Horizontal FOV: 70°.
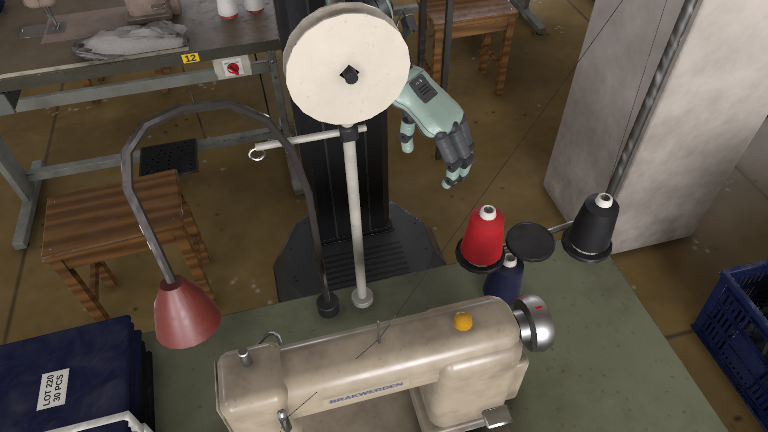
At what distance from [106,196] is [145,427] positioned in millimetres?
1063

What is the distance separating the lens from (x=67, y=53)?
1.718m

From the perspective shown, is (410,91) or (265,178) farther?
(265,178)

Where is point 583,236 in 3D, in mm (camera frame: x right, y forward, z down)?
(354, 967, 36)

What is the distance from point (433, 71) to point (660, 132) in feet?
3.872

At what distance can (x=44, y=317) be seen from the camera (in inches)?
77.21

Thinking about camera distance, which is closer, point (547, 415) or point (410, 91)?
point (410, 91)

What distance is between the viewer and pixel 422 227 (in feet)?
6.145

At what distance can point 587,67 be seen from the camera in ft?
6.060

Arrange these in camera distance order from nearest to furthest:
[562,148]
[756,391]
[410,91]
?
[410,91] < [756,391] < [562,148]

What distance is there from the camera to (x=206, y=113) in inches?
107.55

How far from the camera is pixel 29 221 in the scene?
2.218 meters

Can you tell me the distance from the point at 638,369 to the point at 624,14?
3.610ft

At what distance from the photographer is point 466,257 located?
975 millimetres

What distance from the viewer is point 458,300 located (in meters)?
1.088

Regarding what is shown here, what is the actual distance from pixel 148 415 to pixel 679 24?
102.3cm

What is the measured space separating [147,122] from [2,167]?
1989 millimetres

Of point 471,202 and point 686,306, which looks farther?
point 471,202

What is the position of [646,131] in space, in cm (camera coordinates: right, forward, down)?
(78.0, 161.9, -25.1)

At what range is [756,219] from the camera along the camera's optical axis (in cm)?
220.7

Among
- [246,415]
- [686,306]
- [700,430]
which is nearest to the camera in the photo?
[246,415]

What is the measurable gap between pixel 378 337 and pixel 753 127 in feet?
5.306

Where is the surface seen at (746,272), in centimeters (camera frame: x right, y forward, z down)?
(112.9, 169.6, 17.6)
